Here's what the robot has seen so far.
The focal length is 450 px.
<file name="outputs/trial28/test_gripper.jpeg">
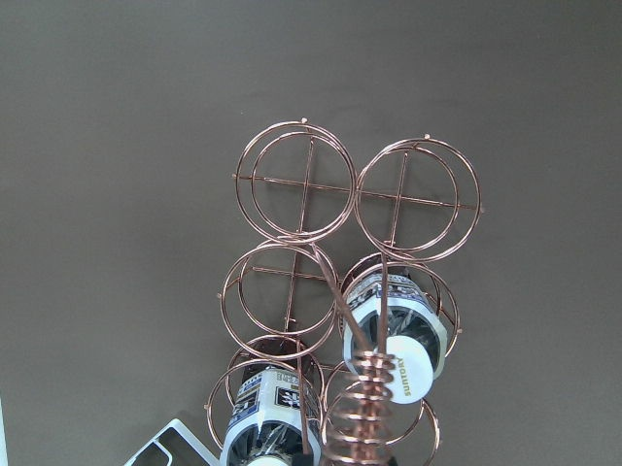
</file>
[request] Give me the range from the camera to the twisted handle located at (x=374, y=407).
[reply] Around 257 millimetres.
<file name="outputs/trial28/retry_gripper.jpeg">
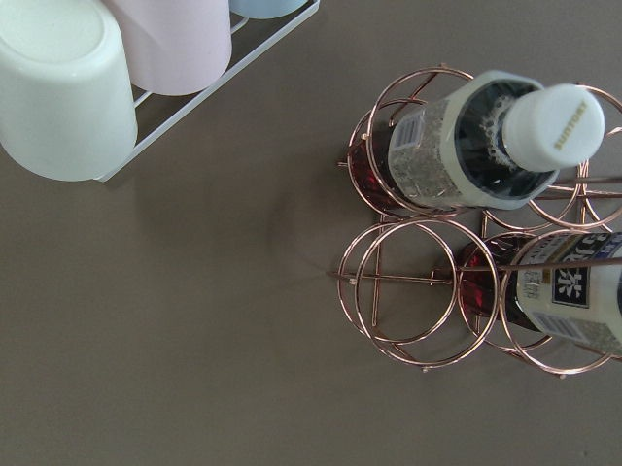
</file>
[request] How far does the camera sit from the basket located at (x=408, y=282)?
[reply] Around 378 millimetres.
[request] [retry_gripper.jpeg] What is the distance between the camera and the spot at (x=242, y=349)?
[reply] Around 362 millimetres.
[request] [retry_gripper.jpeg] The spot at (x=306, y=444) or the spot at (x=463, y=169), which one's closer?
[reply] The spot at (x=463, y=169).
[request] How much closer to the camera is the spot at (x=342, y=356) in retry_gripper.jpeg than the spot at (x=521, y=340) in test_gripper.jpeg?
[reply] 60 millimetres.
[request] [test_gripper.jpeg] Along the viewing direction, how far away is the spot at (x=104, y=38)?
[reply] Around 417 millimetres.
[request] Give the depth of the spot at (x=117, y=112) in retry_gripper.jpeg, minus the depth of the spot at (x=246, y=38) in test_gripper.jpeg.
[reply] -172 millimetres.
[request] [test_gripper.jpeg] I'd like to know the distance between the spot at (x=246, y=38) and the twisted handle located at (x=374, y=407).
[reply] Around 332 millimetres.
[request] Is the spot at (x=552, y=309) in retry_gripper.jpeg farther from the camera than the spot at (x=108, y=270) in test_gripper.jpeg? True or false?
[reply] False.
